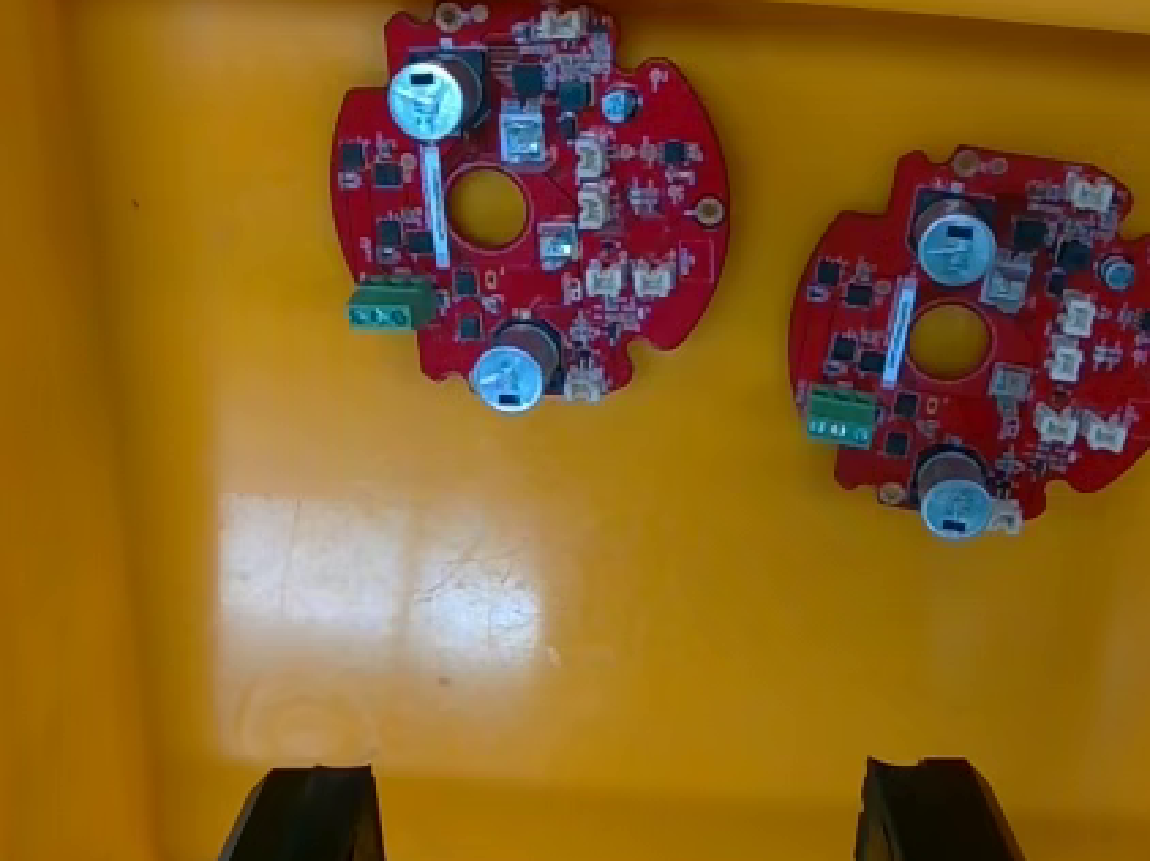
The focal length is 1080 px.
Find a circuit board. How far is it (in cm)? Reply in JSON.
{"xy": [1088, 352], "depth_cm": 24.5}
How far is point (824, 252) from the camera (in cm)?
24.9
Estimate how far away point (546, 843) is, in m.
0.319
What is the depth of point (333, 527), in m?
0.281
